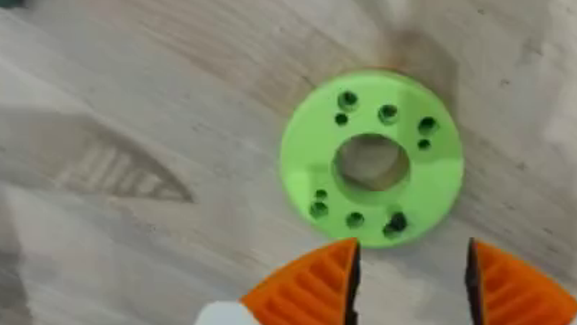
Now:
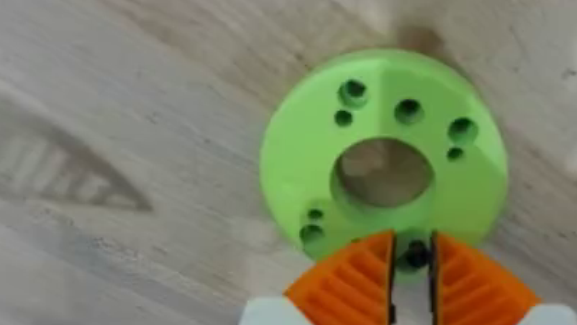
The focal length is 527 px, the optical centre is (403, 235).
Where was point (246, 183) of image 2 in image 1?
[267, 175]
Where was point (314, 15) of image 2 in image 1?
[316, 47]
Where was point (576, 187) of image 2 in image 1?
[518, 169]
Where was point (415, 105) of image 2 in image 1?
[393, 109]
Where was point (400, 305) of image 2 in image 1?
[389, 271]
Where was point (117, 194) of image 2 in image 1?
[167, 188]
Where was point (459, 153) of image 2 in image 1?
[427, 143]
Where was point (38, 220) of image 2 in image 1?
[104, 212]
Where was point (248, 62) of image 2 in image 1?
[268, 83]
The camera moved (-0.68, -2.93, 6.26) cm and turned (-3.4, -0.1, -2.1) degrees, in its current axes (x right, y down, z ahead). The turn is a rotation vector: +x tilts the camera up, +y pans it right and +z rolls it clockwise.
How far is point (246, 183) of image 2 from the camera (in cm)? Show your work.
In image 1: (267, 175)
Lens distortion: small
Corrected for the turn = (267, 175) rotated by (3.4, 0.1, 2.1) degrees = (270, 138)
Disparity in y = 138 - 183 = -45 px
Pixels from centre = 138 - 235 = -97 px
Depth = (focal length * move down - pixels from centre * move ahead) / disparity = (527 * (-2.93) - (-97) * 6.26) / (-45) = (-1544.11 - (-607.22)) / (-45) = -936.89 / (-45) = 20.8 cm
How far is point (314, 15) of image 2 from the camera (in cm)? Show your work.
In image 1: (316, 47)
Lens distortion: small
Corrected for the turn = (316, 47) rotated by (3.4, 0.1, 2.1) degrees = (323, 8)
Disparity in x = 323 - 314 = 9 px, too small to triangulate
Depth ≈ 17.6 cm
